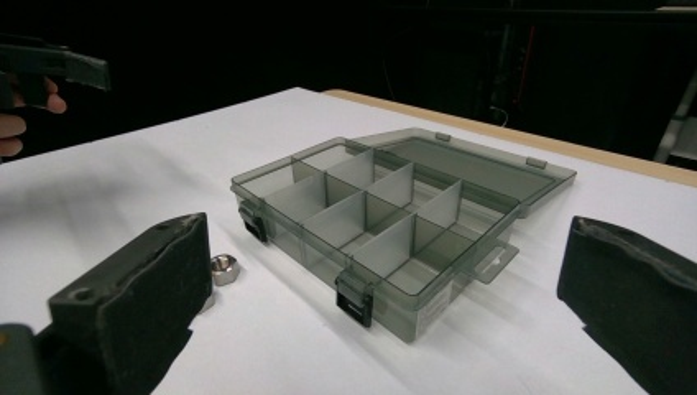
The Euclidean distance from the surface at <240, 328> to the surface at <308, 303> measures 45 mm.
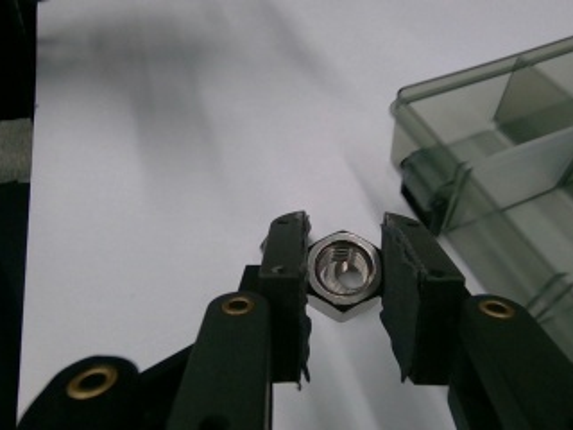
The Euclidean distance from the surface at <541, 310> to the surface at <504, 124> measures 112 mm.
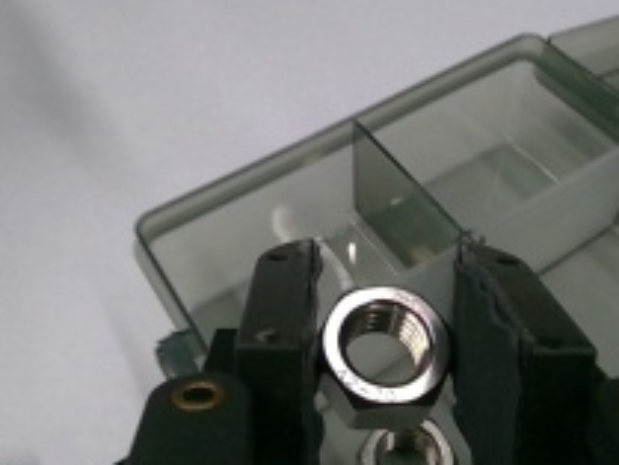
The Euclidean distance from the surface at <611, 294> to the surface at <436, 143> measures 68 mm.
